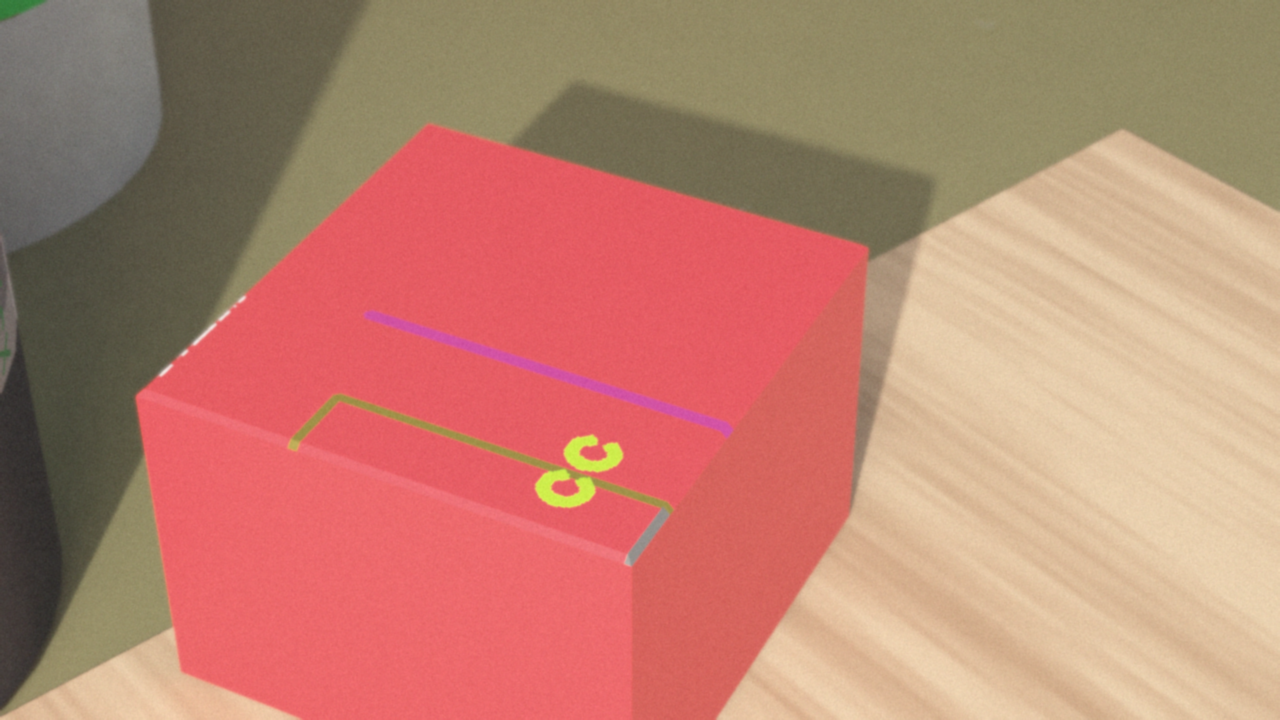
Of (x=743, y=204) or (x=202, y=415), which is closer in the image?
(x=202, y=415)

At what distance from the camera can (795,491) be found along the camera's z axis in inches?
12.03

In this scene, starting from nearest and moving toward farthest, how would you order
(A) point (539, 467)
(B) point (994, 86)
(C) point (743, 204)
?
(A) point (539, 467)
(C) point (743, 204)
(B) point (994, 86)

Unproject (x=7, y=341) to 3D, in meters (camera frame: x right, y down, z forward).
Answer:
(-0.077, -0.002, 0.294)

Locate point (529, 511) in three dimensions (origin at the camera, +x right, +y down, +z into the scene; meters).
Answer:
(-0.012, 0.017, 0.264)

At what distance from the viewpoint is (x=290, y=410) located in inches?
10.93

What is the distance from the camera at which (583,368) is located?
284 millimetres

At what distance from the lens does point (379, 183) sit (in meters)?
0.32

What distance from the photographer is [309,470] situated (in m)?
0.27

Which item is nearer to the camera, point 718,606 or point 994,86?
point 718,606

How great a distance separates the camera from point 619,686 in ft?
0.89

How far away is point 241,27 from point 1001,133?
140 mm

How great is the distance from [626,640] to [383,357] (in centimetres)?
4.7

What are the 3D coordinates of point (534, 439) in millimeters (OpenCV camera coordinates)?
(-12, 9, 274)

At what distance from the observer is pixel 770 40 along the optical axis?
0.44 metres

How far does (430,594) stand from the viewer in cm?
27.6

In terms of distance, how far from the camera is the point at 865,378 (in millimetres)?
358

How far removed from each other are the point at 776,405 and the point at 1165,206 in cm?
13.0

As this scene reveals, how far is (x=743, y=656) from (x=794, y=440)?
0.03m

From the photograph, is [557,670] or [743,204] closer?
[557,670]

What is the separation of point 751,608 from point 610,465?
4.2cm

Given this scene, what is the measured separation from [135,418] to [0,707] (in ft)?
0.20

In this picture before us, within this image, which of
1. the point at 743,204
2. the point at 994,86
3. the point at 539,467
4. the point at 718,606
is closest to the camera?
the point at 539,467
